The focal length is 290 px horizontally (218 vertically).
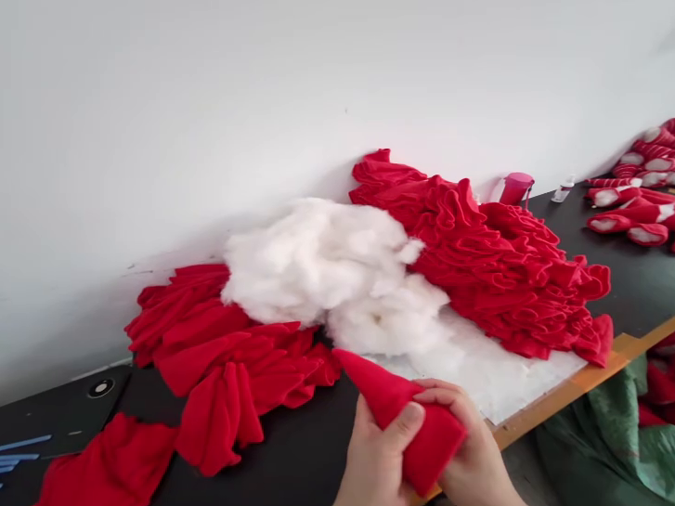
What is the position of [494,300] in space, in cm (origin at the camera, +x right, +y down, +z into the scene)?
(29.1, 11.6, 53.5)

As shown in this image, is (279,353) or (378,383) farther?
(279,353)

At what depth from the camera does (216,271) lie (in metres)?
0.650

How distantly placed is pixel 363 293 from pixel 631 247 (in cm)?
90.7

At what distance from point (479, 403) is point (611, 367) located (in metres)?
0.274

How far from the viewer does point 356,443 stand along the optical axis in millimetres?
260

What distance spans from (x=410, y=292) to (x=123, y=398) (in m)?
0.616

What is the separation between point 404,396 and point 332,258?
0.299 m

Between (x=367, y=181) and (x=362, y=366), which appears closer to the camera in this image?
(x=362, y=366)

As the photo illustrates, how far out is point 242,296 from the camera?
20.82 inches

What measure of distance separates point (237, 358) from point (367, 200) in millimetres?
466

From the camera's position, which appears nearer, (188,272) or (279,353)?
(279,353)

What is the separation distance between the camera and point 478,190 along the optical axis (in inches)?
36.42

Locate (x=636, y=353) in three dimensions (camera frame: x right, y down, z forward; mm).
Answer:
(578, 258, 549)

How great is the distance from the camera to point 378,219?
1.671ft

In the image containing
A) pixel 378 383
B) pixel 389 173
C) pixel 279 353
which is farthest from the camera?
pixel 389 173

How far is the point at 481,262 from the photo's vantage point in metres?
0.473

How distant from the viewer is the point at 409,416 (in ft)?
0.818

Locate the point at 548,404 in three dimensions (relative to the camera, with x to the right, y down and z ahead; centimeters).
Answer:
(35.3, 33.6, 48.3)

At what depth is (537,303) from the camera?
51.2 cm

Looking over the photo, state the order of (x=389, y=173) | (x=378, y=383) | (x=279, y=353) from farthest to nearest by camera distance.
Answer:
(x=389, y=173)
(x=279, y=353)
(x=378, y=383)

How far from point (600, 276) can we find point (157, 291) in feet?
2.816

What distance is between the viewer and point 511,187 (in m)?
0.870
